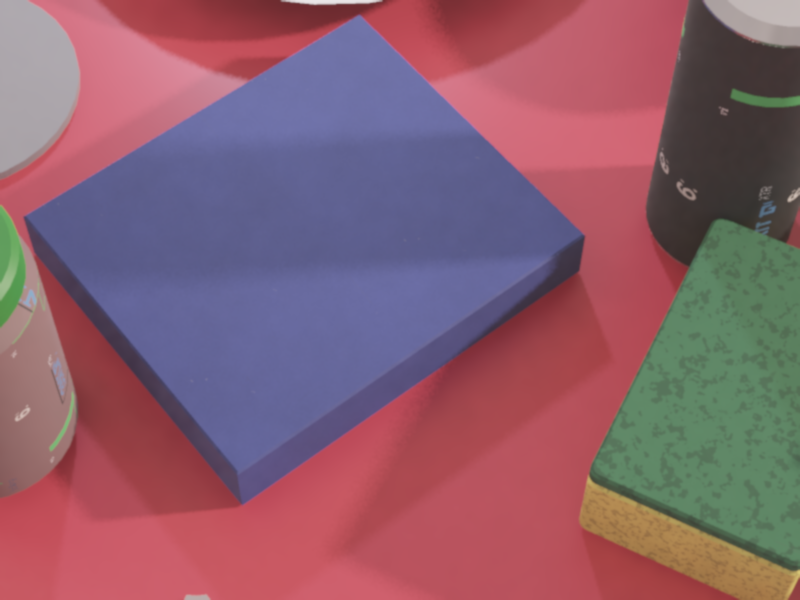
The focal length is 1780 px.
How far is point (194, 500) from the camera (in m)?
0.591
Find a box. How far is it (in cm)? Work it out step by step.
Position in the image: (303, 253)
Edges: (127, 365), (472, 125)
Apparent span = √((472 - 127)² + (365 - 125)²) = 420 px
Real span ≈ 15.0 cm
Depth = focal length × real span / apparent span = 1780 × 15.0 / 420 = 63.6 cm
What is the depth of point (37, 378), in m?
0.548
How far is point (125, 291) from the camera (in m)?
0.605
